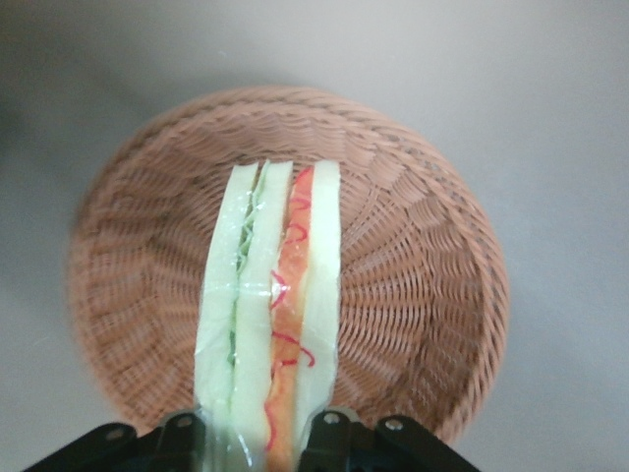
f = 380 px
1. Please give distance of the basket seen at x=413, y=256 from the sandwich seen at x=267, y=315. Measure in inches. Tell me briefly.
Roughly 6.9in in a straight line.
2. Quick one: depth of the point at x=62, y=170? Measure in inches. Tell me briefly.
Depth: 11.5in.
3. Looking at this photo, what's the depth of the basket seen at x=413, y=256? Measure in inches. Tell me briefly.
About 10.8in.
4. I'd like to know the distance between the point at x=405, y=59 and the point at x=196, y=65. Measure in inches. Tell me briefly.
About 5.7in, straight-line.
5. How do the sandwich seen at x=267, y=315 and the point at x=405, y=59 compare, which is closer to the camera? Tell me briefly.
Going with the sandwich seen at x=267, y=315.
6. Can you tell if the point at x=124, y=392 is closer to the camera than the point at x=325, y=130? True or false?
false
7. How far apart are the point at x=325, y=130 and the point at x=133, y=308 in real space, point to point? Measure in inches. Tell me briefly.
Somewhere around 7.8in.
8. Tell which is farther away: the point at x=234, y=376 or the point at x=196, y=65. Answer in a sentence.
The point at x=196, y=65 is deeper.
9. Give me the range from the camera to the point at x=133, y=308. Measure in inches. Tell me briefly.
Maybe 11.4in.
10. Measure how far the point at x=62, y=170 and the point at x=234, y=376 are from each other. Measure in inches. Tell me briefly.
Around 10.4in, point to point.
